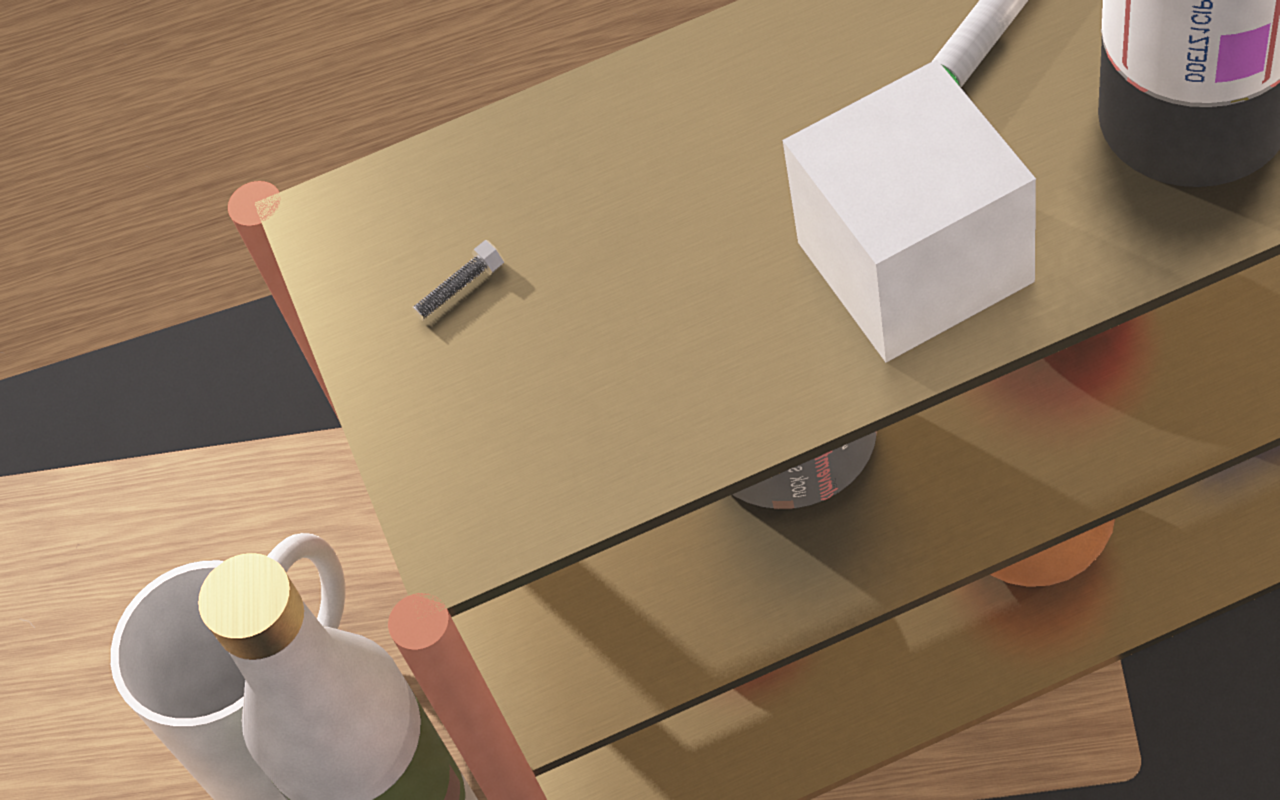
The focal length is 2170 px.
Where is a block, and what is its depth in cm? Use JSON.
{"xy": [912, 209], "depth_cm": 62.1}
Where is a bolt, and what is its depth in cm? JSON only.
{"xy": [460, 279], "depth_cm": 69.0}
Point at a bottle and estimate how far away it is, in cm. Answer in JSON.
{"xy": [322, 697], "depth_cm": 73.3}
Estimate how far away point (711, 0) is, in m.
2.274
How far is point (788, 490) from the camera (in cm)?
76.8
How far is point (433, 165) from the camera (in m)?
0.723
